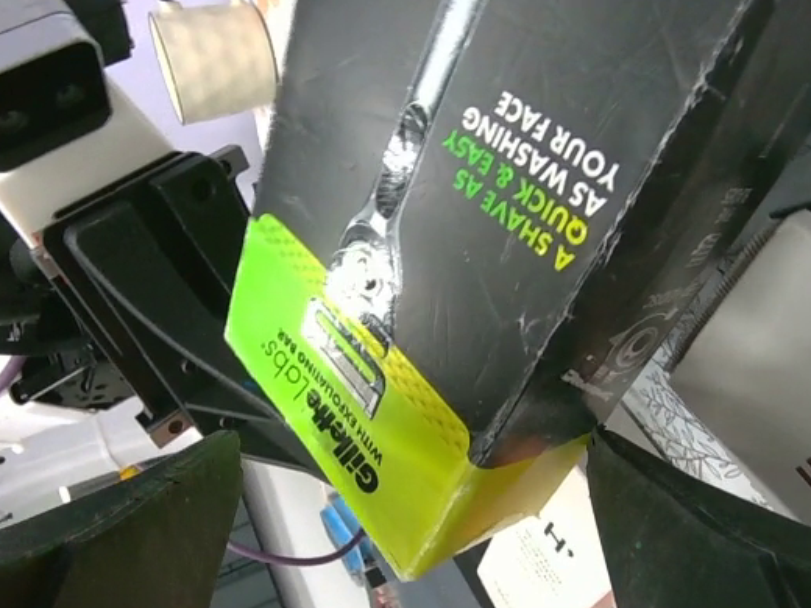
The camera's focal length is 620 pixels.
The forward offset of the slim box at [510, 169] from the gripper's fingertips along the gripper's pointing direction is 9 millimetres.
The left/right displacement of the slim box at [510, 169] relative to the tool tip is 16 millimetres right.
